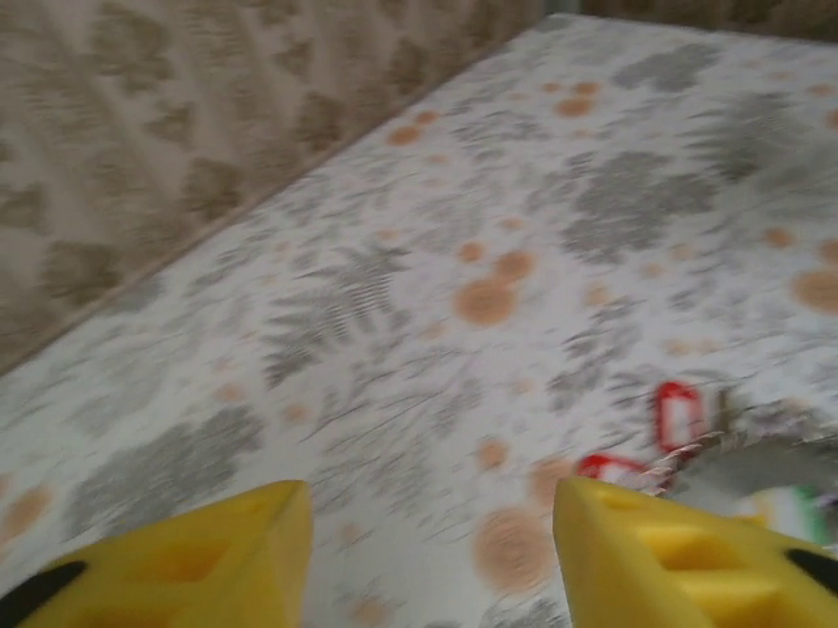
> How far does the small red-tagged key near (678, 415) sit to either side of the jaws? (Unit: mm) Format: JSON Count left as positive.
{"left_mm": -143}
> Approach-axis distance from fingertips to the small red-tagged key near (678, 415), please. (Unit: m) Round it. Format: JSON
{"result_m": 0.17}
